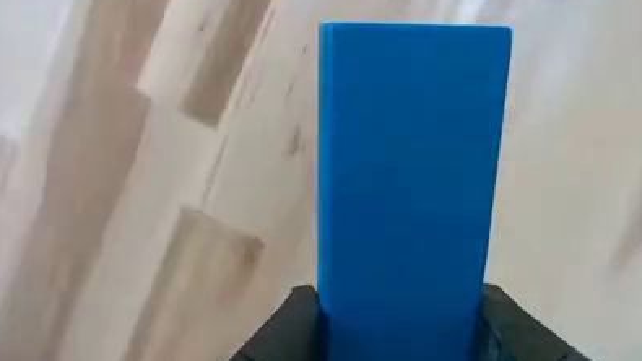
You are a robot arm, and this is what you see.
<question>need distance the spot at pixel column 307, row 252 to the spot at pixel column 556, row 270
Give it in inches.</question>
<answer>That's roughly 5 in.</answer>
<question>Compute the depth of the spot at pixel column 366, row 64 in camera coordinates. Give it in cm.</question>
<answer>About 8 cm.</answer>
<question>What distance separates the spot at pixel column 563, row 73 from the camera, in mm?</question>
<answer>I'd say 232 mm.</answer>
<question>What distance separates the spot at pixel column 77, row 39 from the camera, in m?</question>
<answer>0.26 m, roughly.</answer>
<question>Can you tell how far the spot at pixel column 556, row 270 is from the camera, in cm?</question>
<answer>Roughly 23 cm.</answer>
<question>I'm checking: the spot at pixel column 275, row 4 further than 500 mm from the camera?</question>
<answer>No.</answer>
